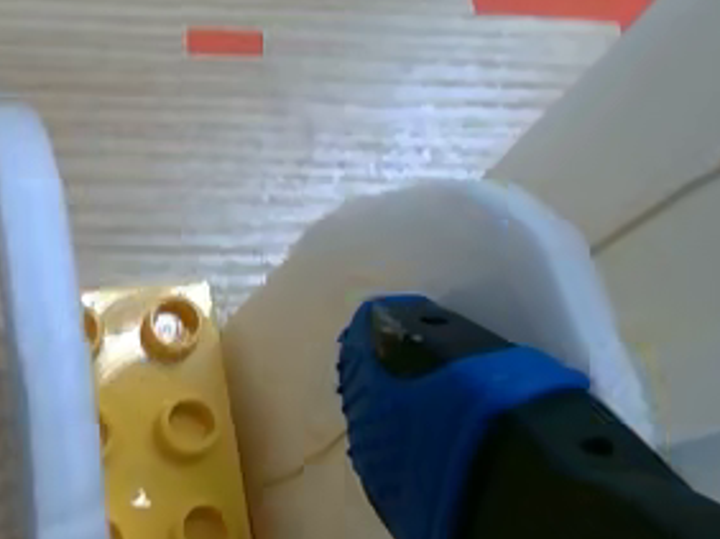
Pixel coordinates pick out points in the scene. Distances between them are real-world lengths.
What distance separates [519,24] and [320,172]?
0.059 meters

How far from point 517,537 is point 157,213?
0.344 ft

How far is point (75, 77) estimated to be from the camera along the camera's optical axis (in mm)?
188

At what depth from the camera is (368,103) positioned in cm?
20.5

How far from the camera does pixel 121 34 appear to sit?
19.4cm

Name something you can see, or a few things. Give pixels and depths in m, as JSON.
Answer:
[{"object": "white leaf card", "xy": [52, 532], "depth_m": 0.076}]

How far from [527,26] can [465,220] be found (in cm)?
10.4

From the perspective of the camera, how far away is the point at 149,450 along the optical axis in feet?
0.490

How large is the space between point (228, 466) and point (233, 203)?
0.186 ft

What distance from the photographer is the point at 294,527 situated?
154 millimetres

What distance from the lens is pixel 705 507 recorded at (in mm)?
88

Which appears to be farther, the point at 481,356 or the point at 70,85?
the point at 70,85

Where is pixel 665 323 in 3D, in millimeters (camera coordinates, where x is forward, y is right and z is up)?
(129, 37, -7)

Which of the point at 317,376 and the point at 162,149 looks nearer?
the point at 317,376

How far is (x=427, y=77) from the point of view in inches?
8.31

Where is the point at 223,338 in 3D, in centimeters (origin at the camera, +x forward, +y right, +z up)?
(17.5, -2.4, -1.2)

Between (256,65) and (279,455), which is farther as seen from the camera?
(256,65)

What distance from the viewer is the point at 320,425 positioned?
0.151 m
